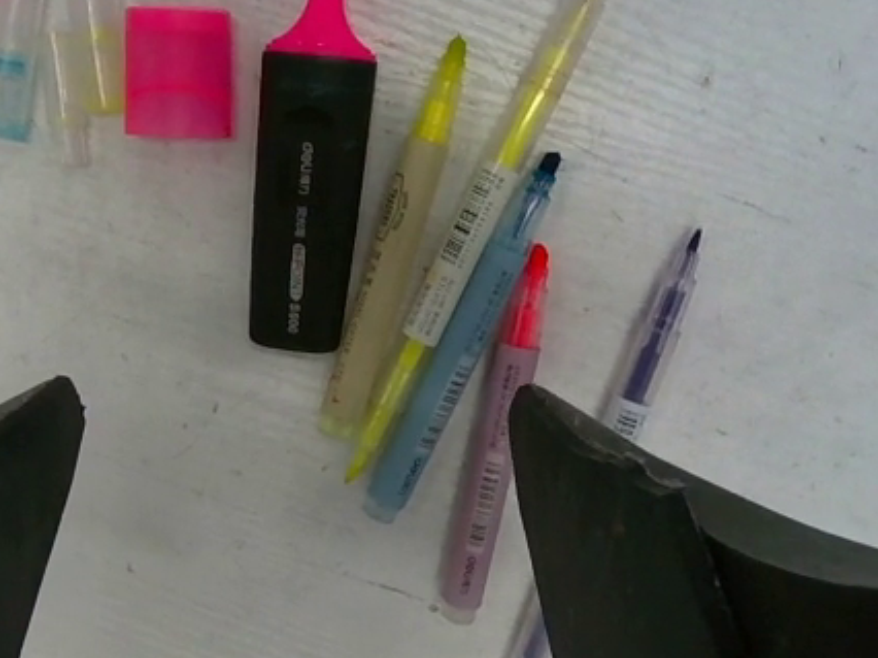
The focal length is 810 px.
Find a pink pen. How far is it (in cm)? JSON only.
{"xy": [475, 529], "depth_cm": 21.5}
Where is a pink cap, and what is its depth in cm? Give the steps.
Location: (176, 46)
Edges: (179, 9), (179, 137)
Size in the image = 137 − 9 = 128 px
Real size ≈ 3.0 cm
Distance = focal length × real size / size in the image = 810 × 3.0 / 128 = 19.0 cm
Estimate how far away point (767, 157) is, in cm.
19.7
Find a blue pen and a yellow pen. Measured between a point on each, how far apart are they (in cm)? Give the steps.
Blue pen: at (479, 312), depth ≈ 20.3 cm
Yellow pen: at (411, 194), depth ≈ 19.8 cm
Offset in the image plane ≈ 3.4 cm
Depth offset = 20.3 − 19.8 = 0.5 cm
Distance = √(offset in the image plane² + depth offset²) = √(3.4² + 0.5²) = 3.4 cm
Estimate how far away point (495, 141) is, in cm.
19.9
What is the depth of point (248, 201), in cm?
21.2
